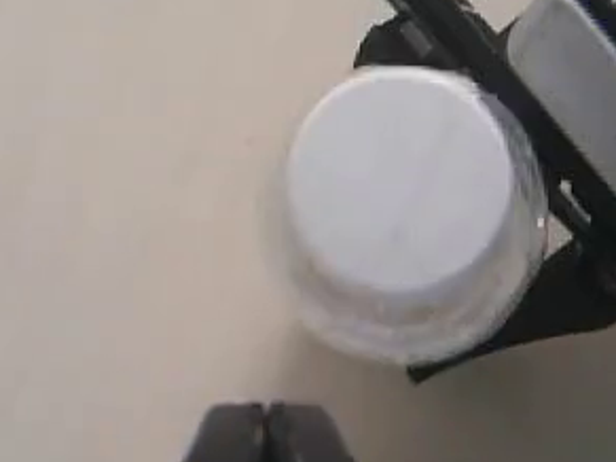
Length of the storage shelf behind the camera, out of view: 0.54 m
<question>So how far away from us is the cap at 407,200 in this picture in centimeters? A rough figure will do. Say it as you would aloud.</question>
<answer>nineteen centimetres</answer>
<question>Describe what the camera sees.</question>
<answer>A clear container with a round white top is seen from above on a plain beige surface. Black mechanical parts, with a pale grey piece among them, are right beside it at the upper right. A blurry dark grey shape pokes in at the bottom edge.</answer>
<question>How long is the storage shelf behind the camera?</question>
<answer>0.54 m</answer>
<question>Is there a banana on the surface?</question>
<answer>No, there isn't.</answer>
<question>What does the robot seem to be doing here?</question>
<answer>Possibly grasping or moving a lidded container.</answer>
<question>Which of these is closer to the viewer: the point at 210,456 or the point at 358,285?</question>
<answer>the point at 210,456</answer>
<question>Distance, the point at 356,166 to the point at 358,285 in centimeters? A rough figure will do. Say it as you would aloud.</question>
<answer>two centimetres</answer>
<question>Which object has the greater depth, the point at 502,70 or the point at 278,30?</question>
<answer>the point at 278,30</answer>
